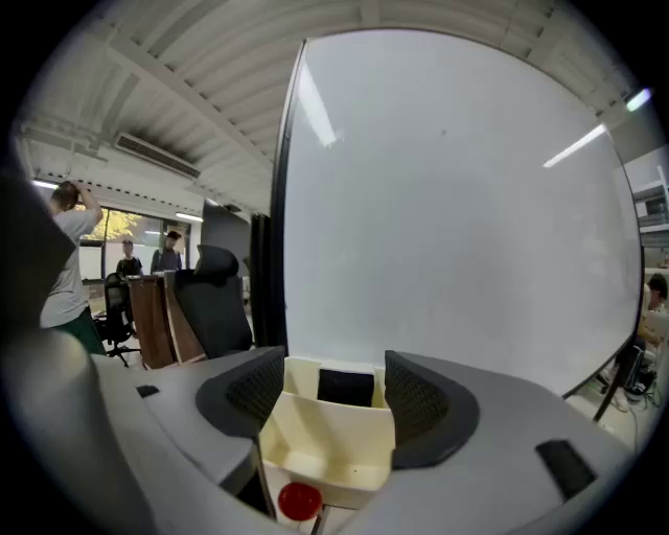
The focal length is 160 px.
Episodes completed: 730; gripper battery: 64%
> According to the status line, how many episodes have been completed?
730 episodes
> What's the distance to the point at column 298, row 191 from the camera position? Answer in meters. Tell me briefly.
Roughly 0.166 metres.
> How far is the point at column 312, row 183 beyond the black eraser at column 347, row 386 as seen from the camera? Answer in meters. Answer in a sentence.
The point at column 312, row 183 is farther by 0.038 metres.
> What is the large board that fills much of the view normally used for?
Writing and drawing with markers
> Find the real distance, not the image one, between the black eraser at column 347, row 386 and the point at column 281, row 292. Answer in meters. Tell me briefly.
~0.115 metres
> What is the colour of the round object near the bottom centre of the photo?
Red
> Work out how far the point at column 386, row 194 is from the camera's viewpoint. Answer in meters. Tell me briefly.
0.146 metres, roughly.
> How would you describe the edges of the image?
The corners are dark and the view is strongly curved, as with a fisheye lens.
